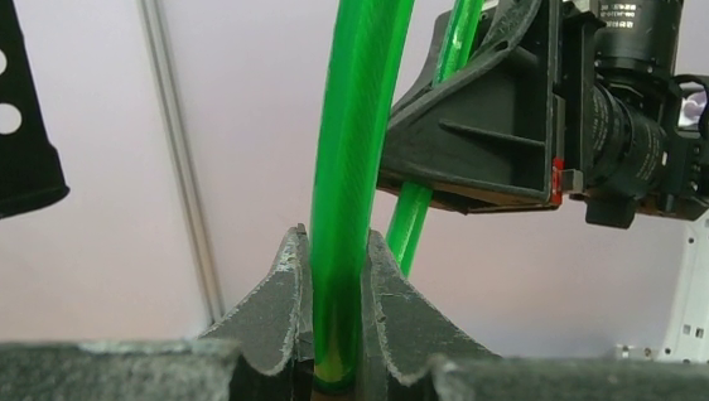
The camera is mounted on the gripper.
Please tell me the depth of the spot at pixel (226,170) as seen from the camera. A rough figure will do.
About 1.00 m from the camera.
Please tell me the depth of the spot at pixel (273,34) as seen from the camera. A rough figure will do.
About 0.88 m from the camera.
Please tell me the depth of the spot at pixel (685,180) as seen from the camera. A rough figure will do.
About 0.32 m from the camera.
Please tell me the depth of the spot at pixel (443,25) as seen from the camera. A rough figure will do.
About 0.27 m from the camera.
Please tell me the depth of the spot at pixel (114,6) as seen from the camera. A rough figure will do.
About 0.87 m from the camera.
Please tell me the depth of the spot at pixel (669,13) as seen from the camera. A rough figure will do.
About 0.30 m from the camera.
